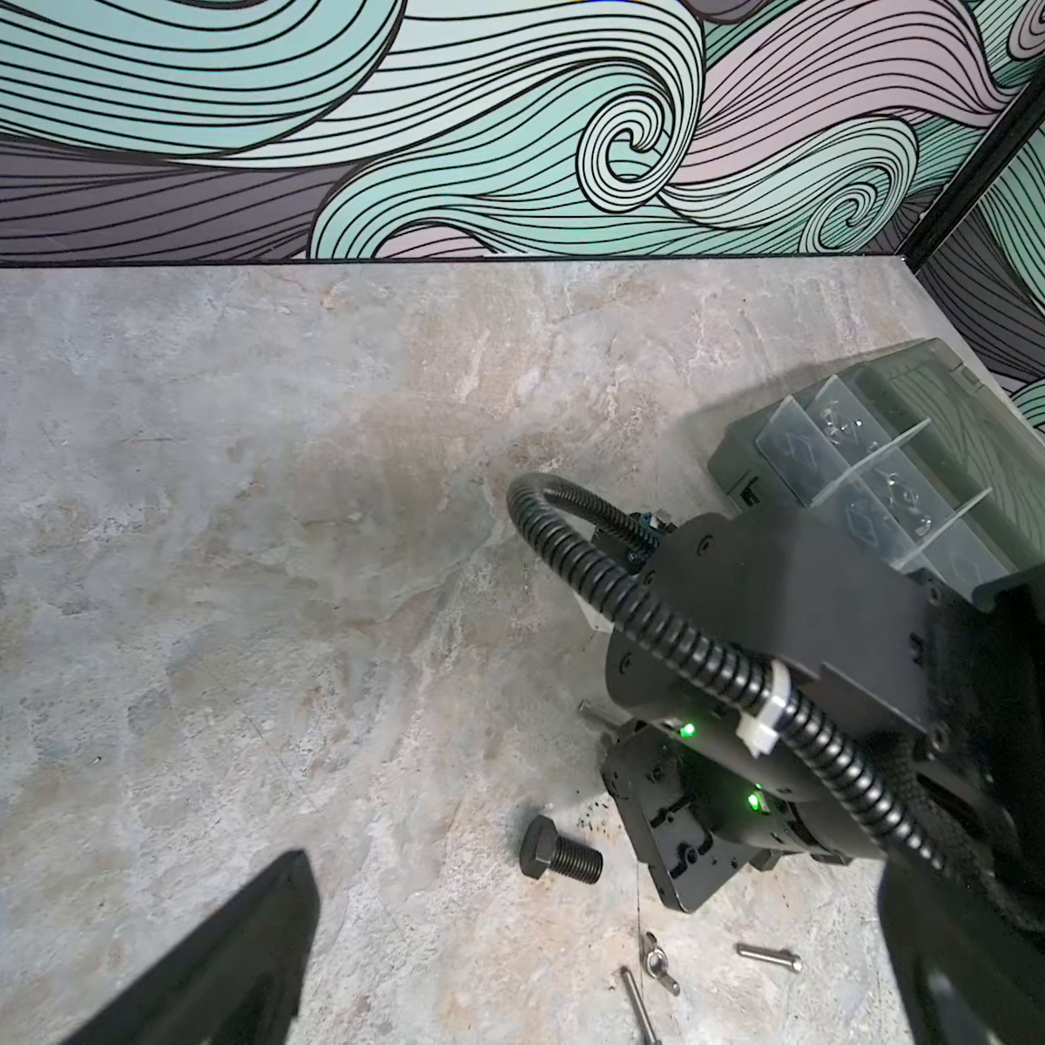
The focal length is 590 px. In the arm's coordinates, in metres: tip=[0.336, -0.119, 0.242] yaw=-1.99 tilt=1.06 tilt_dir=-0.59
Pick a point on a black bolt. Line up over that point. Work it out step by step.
Black bolt: at (544, 854)
Where the gripper would land: (458, 906)
Gap right in the image ≈ 0.037 m
Gap up in the image ≈ 0.021 m
Image right, in the arm's axes = (cos(yaw), sin(yaw)) = (cos(-1.99), sin(-1.99)) = (-0.407, -0.913)
Image up, in the arm's axes = (-sin(yaw), cos(yaw)) = (0.913, -0.407)
Move = gap right · image right + gap up · image up = 0.037 · (-0.407, -0.913) + 0.021 · (0.913, -0.407) = (0.004, -0.042) m
New position = tip + move = (0.336, -0.119) + (0.004, -0.042) = (0.340, -0.161) m
Length of the move = √(0.004² + (-0.042)²) = 0.042 m
Lined up already (within 0.02 m)? 0.042 ≥ 0.02, so no
